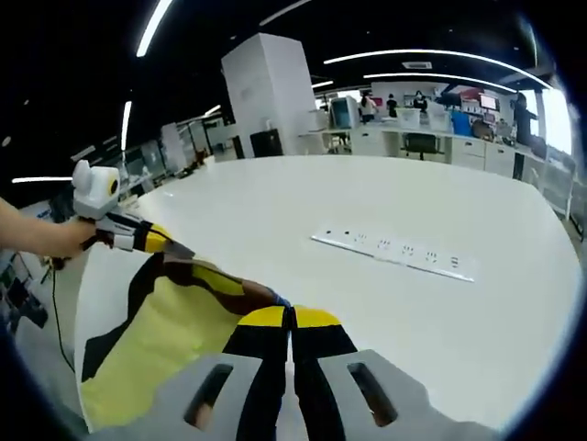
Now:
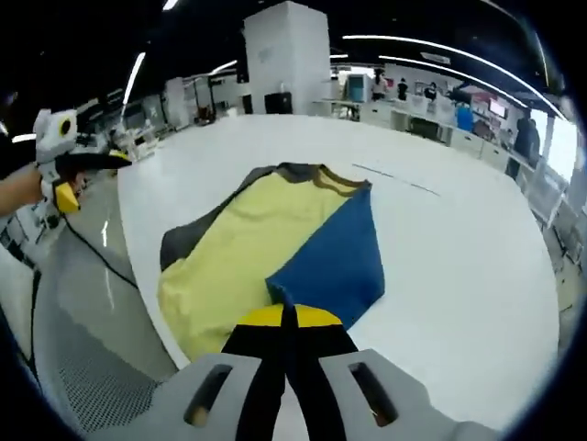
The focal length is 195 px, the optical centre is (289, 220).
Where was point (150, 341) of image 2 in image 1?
out of view
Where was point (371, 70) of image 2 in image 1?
[357, 91]
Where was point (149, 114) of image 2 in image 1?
[149, 159]
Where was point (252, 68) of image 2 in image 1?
[236, 108]
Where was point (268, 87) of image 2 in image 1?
[254, 126]
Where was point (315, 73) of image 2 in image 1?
[299, 105]
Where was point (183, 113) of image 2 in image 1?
[181, 158]
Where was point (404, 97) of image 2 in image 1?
[394, 114]
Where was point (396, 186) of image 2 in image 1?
[375, 277]
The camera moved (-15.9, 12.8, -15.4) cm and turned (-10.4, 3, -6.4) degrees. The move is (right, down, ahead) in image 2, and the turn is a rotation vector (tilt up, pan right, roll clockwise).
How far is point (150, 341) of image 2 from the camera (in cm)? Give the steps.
Same point in image 1: out of view, so can't triangulate
Depth ≈ 18.7 cm
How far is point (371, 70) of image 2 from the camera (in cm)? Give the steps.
Same point in image 1: (357, 91)
Lens distortion: too large to triangulate
Depth ≈ 353.5 cm
